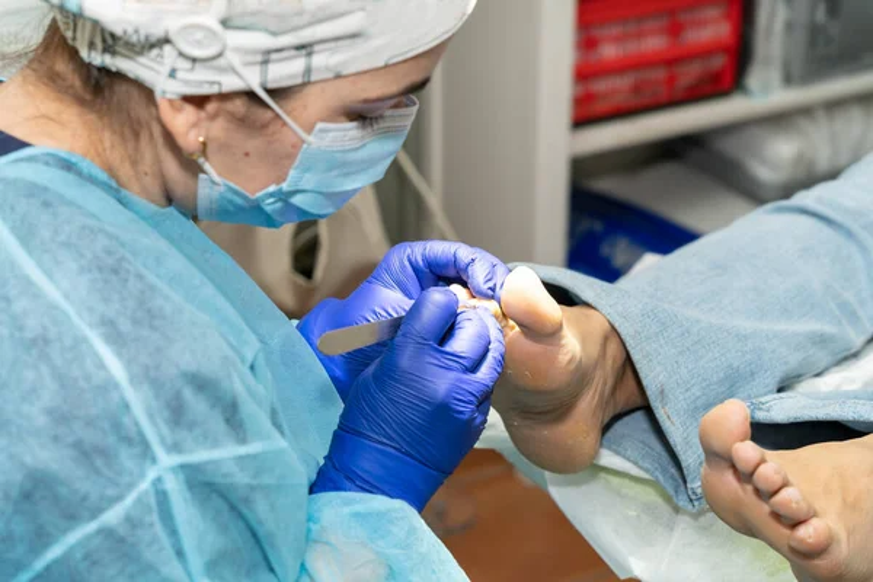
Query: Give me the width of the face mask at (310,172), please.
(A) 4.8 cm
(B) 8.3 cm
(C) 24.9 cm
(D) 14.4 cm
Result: D
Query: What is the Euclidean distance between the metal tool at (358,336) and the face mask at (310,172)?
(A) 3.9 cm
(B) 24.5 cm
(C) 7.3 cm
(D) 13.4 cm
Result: D
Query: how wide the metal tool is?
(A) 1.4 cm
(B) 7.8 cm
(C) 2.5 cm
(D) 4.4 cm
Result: A
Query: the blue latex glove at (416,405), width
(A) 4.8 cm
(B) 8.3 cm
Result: B
